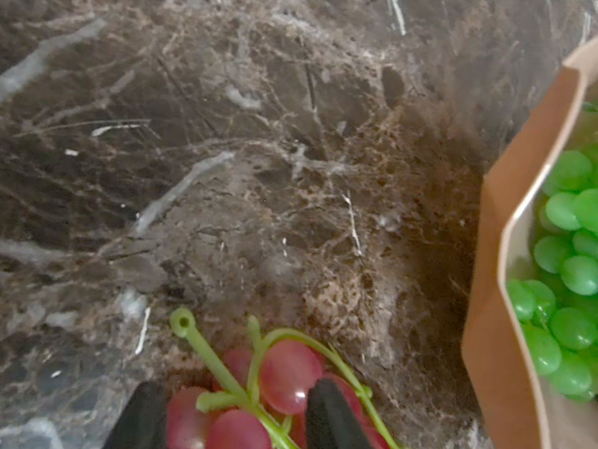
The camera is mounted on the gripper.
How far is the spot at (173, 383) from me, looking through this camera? roughly 139 millimetres
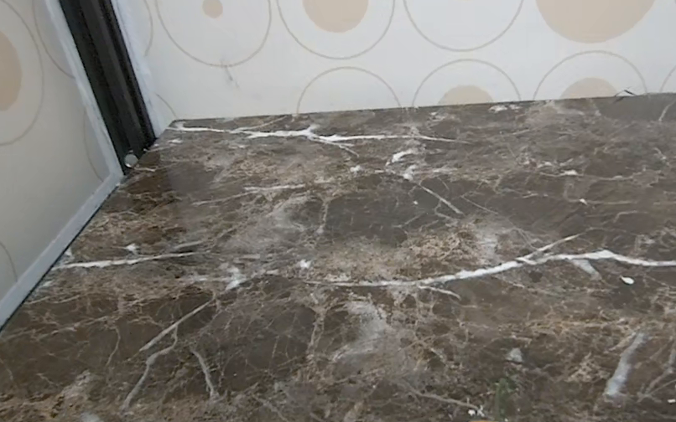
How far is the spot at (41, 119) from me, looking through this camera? roughly 481 millimetres
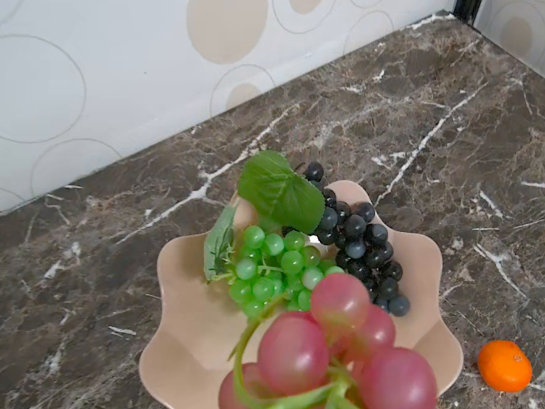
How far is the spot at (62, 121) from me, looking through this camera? roughly 475 millimetres
